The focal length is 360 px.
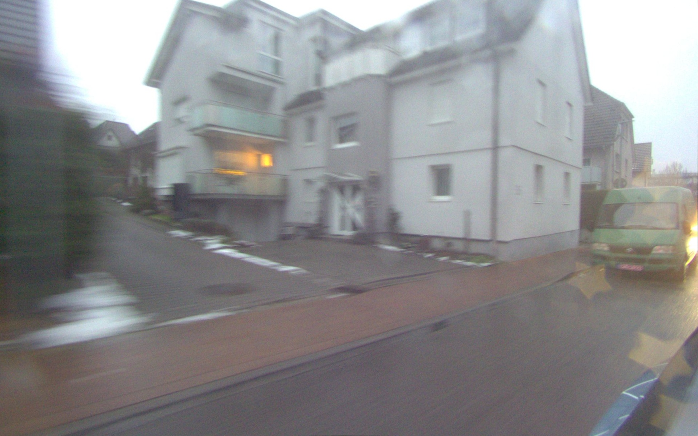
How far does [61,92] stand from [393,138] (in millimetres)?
11137

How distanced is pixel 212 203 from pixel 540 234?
13.7 metres

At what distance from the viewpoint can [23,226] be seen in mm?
3845

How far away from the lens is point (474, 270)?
904 centimetres

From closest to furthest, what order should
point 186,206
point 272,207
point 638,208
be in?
point 638,208, point 186,206, point 272,207

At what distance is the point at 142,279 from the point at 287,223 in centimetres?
1212

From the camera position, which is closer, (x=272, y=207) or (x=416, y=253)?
(x=416, y=253)

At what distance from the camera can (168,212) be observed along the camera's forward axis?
20.0m

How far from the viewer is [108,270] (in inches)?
270

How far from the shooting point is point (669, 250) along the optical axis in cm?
865

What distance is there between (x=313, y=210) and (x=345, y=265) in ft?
28.4

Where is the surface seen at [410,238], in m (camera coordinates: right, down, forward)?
(2.46, 0.87, 13.36)

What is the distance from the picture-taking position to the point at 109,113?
4.68 meters

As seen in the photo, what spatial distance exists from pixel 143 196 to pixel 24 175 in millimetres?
17829

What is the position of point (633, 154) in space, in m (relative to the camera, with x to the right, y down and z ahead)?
(24.06, -4.71, 30.04)

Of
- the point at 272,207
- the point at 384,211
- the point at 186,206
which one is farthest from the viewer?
the point at 272,207

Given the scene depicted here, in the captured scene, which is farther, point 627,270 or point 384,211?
point 384,211

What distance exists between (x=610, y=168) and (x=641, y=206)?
16595mm

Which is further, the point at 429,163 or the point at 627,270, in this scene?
the point at 429,163

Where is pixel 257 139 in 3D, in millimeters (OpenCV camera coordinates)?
(-4300, -3536, 17855)

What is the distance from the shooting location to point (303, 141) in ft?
58.4

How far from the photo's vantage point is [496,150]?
10860 millimetres

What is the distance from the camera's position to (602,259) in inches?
377
